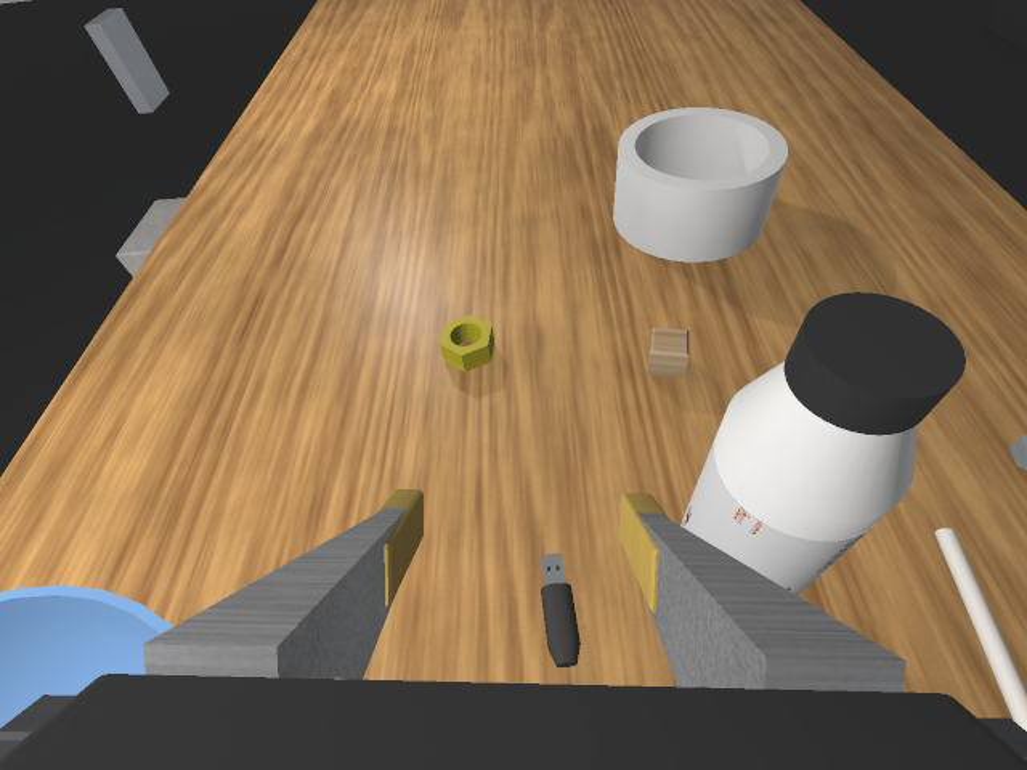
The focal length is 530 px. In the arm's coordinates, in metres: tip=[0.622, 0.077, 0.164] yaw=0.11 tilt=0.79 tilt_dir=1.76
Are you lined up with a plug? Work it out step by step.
Plug: at (559, 613)
Going straight down, the gripper lands at: (538, 615)
Offset right in the picture ≈ 0.009 m
Offset up in the picture ≈ -0.003 m
Picture right, in the arm's axes = (cos(yaw), sin(yaw)) = (cos(0.11), sin(0.11)) = (0.994, 0.110)
Picture up, in the arm's axes = (-sin(yaw), cos(yaw)) = (-0.110, 0.994)
Move = offset right · picture right + offset up · picture up = 0.009 · (0.994, 0.110) + (-0.003) · (-0.110, 0.994) = (0.009, -0.002) m
Target = tip + move = (0.622, 0.077) + (0.009, -0.002) = (0.631, 0.075) m
Distance to move = √(0.009² + (-0.002)²) = 0.009 m
Lined up (within 0.02 m)? 0.009 < 0.02, so yes
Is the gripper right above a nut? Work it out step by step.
Nut: at (466, 334)
Going straight down, the gripper lands at: (538, 615)
Offset right in the picture ≈ -0.038 m
Offset up in the picture ≈ 0.145 m
Picture right, in the arm's axes = (cos(yaw), sin(yaw)) = (cos(0.11), sin(0.11)) = (0.994, 0.110)
Picture up, in the arm's axes = (-sin(yaw), cos(yaw)) = (-0.110, 0.994)
Move = offset right · picture right + offset up · picture up = -0.038 · (0.994, 0.110) + 0.145 · (-0.110, 0.994) = (-0.054, 0.140) m
Target = tip + move = (0.622, 0.077) + (-0.054, 0.140) = (0.568, 0.217) m
Distance to move = √((-0.054)² + 0.140²) = 0.150 m
Lined up (within 0.02 m)? 0.150 ≥ 0.02, so no
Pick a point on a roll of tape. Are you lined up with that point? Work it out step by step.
Roll of tape: at (697, 206)
Going straight down, the gripper lands at: (538, 615)
Offset right in the picture ≈ 0.090 m
Offset up in the picture ≈ 0.203 m
Picture right, in the arm's axes = (cos(yaw), sin(yaw)) = (cos(0.11), sin(0.11)) = (0.994, 0.110)
Picture up, in the arm's axes = (-sin(yaw), cos(yaw)) = (-0.110, 0.994)
Move = offset right · picture right + offset up · picture up = 0.090 · (0.994, 0.110) + 0.203 · (-0.110, 0.994) = (0.067, 0.212) m
Target = tip + move = (0.622, 0.077) + (0.067, 0.212) = (0.689, 0.289) m
Distance to move = √(0.067² + 0.212²) = 0.222 m
Lined up (within 0.02 m)? 0.222 ≥ 0.02, so no
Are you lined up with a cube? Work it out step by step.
Cube: at (668, 352)
Going straight down, the gripper lands at: (538, 615)
Offset right in the picture ≈ 0.064 m
Offset up in the picture ≈ 0.116 m
Picture right, in the arm's axes = (cos(yaw), sin(yaw)) = (cos(0.11), sin(0.11)) = (0.994, 0.110)
Picture up, in the arm's axes = (-sin(yaw), cos(yaw)) = (-0.110, 0.994)
Move = offset right · picture right + offset up · picture up = 0.064 · (0.994, 0.110) + 0.116 · (-0.110, 0.994) = (0.051, 0.122) m
Target = tip + move = (0.622, 0.077) + (0.051, 0.122) = (0.673, 0.199) m
Distance to move = √(0.051² + 0.122²) = 0.132 m
Lined up (within 0.02 m)? 0.132 ≥ 0.02, so no
